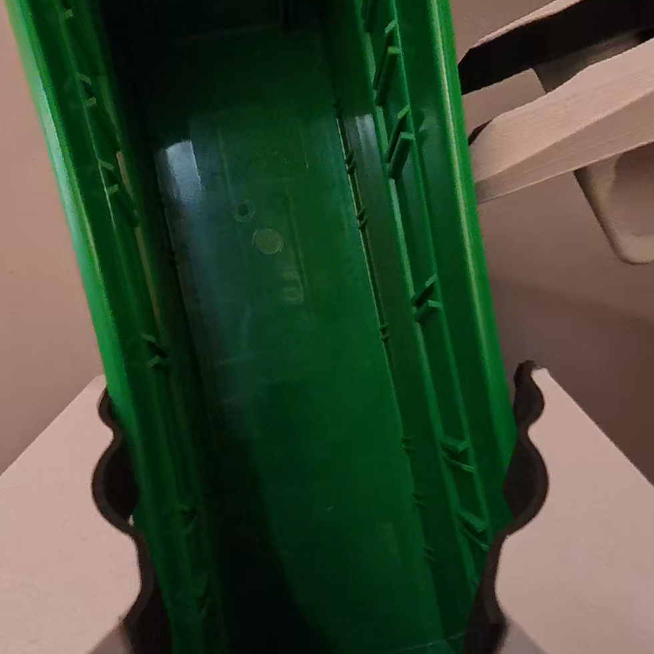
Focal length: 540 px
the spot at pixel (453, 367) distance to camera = 0.15 m.
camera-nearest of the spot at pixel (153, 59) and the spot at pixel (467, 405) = The spot at pixel (467, 405).
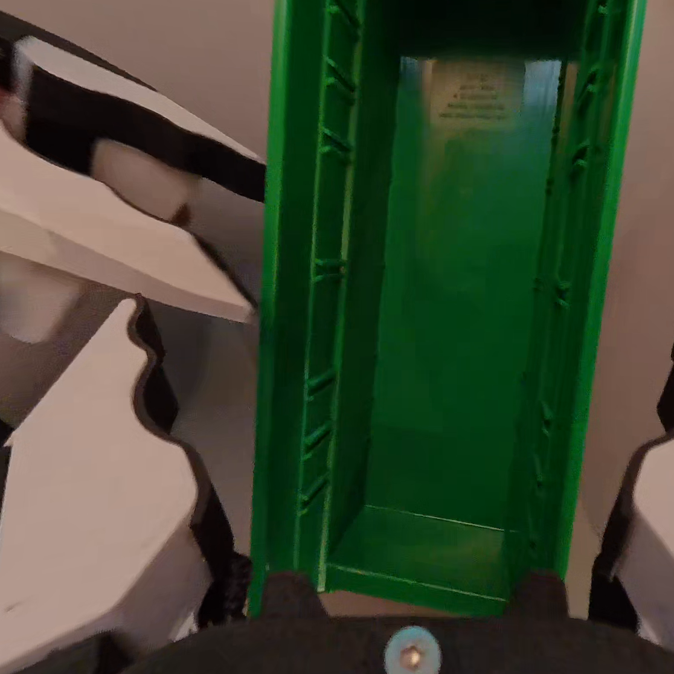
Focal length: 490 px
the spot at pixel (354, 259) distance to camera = 0.19 m.
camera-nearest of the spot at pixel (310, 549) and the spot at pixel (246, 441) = The spot at pixel (310, 549).
